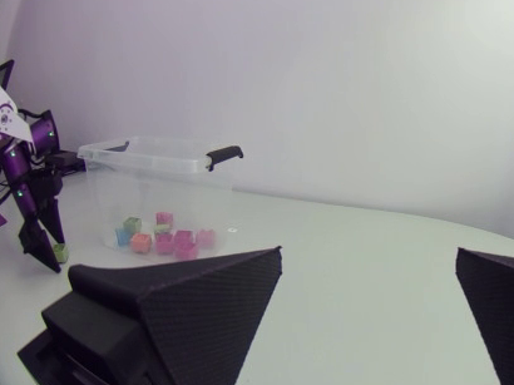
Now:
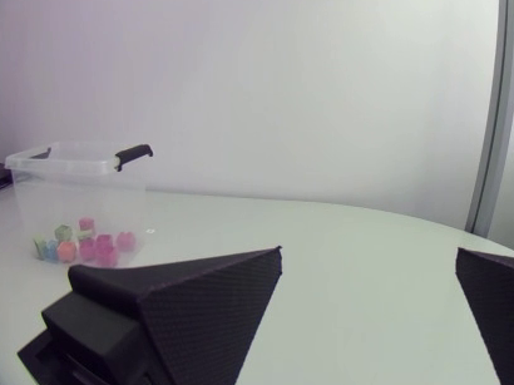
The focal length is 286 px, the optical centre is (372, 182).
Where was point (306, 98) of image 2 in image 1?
[395, 108]
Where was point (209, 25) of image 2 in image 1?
[296, 32]
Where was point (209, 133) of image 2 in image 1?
[296, 138]
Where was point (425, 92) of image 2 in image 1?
[511, 106]
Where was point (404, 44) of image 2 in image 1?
[490, 57]
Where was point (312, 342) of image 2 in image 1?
[396, 353]
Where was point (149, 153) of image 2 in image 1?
[240, 155]
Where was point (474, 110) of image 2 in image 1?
out of view
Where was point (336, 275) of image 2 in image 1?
[422, 287]
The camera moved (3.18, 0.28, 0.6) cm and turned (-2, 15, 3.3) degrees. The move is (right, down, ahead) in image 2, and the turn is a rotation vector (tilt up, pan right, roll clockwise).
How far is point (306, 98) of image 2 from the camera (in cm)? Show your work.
Match in image 1: (395, 108)
Lens distortion: small
Corrected for the turn = (395, 108) rotated by (2, -15, -3.3) degrees = (315, 97)
Disparity in x = 315 − 306 = 9 px, too small to triangulate
Depth ≈ 73.7 cm
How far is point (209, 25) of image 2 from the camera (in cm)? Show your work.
Match in image 1: (296, 32)
Lens distortion: too large to triangulate
Depth ≈ 59.2 cm
